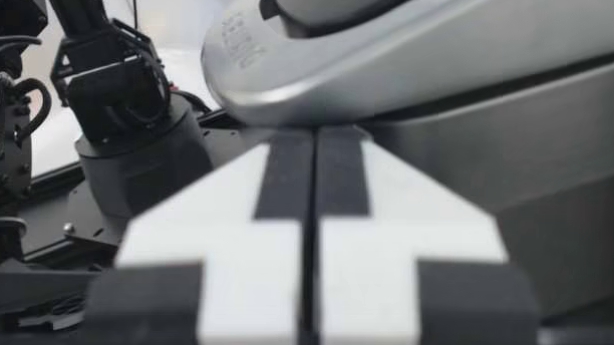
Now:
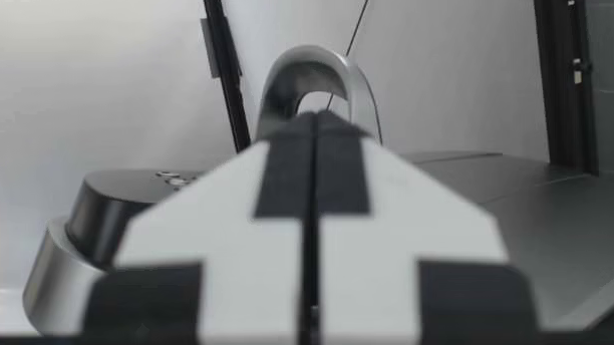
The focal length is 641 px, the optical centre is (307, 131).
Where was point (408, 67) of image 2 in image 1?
out of view
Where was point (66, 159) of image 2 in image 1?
out of view
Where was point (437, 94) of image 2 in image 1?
out of view
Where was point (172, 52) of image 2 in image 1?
out of view
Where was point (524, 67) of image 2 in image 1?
out of view
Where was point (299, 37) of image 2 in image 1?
out of view
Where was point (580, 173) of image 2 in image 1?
out of view
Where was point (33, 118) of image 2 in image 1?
out of view
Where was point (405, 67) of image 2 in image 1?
out of view
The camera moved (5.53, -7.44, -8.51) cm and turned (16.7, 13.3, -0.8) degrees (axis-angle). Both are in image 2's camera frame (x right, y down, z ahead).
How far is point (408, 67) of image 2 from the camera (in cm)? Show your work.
Match in image 1: out of view, so can't triangulate
Depth ~ 50.5 cm
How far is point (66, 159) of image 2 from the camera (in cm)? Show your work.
Match in image 1: out of view, so can't triangulate
Depth ~ 88.3 cm
